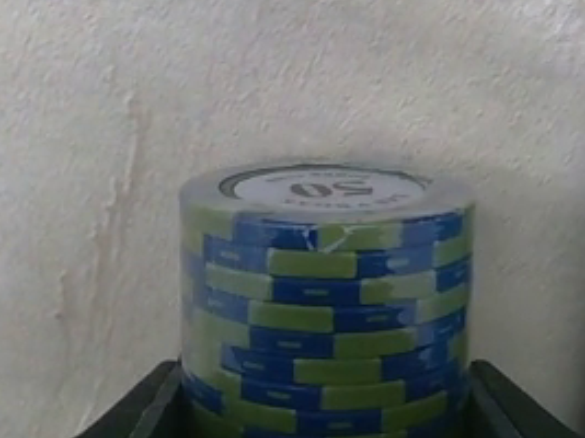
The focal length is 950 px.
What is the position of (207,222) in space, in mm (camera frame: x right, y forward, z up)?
(-10, 112, 0)

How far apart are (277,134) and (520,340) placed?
0.052 meters

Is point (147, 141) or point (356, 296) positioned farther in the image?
point (147, 141)

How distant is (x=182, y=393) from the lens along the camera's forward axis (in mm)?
123

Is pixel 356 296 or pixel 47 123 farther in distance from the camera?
pixel 47 123

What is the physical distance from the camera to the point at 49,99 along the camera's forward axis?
15.4cm

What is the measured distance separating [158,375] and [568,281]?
66mm

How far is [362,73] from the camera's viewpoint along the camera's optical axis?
0.481 ft

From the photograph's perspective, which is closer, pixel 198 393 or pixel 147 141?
pixel 198 393

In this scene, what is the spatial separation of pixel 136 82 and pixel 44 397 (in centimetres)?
5.8

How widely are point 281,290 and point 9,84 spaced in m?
0.071

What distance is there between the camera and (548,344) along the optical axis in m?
0.155

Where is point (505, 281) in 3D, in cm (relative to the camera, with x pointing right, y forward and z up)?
(3.4, 15.3, -1.0)

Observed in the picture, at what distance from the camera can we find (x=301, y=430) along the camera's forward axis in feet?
0.363

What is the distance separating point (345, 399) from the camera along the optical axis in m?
0.110

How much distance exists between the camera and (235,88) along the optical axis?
5.89 inches

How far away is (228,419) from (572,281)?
65mm

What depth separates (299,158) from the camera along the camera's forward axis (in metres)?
0.151

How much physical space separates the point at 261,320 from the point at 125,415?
0.79 inches

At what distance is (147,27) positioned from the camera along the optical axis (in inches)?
5.86

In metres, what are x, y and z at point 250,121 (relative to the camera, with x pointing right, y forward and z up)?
(-0.006, 0.151, 0.016)
